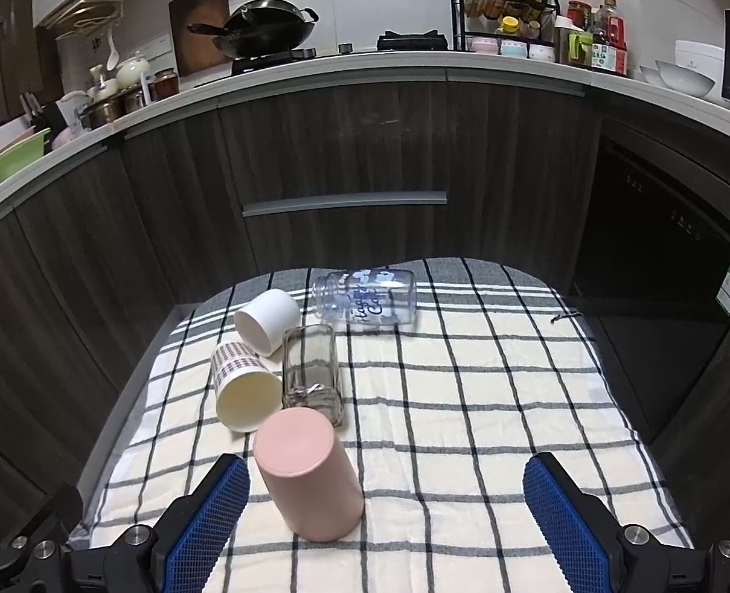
Q: So how far away from us is the spot at pixel (527, 161) in this picture?
A: Around 88.9 cm
Q: Compute the depth of the spot at pixel (142, 552) in camera coordinates.
A: Around 5.7 cm
Q: How far away from the viewer does the spot at pixel (316, 170) sit?
A: Around 98.0 cm
Q: Who's farther from the camera here, the spot at pixel (236, 566) or the spot at pixel (108, 258)?
A: The spot at pixel (108, 258)
Q: So is the spot at pixel (188, 529) further from the camera than 4 cm, would you say? Reply YES or NO.
A: YES
Q: how far away is the spot at pixel (80, 388) from the camera in this shot
A: Around 78.9 cm
Q: How much distance lies between the spot at pixel (188, 529) and the spot at pixel (236, 566), point to point?
A: Around 25.4 cm
